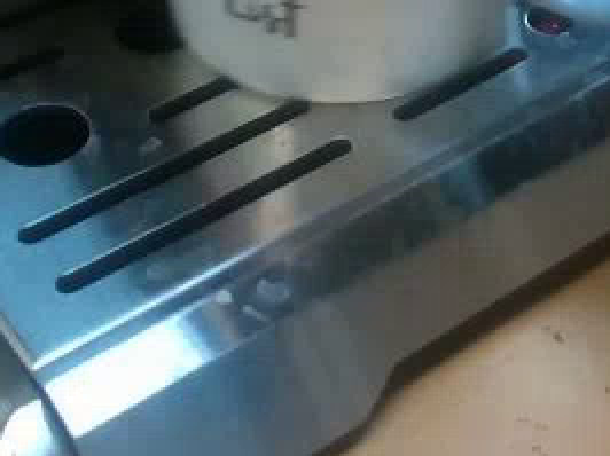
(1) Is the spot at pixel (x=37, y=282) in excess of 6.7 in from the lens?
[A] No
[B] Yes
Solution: [B]
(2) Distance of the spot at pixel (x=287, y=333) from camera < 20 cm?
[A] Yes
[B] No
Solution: [B]
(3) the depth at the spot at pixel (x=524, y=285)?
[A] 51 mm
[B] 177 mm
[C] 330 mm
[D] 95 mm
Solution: [C]
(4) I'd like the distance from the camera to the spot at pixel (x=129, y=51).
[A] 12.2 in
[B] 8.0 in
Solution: [A]
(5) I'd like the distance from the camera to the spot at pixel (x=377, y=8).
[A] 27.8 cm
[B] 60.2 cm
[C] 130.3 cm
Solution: [A]
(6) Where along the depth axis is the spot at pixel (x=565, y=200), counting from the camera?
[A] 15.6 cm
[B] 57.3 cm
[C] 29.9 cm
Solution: [C]
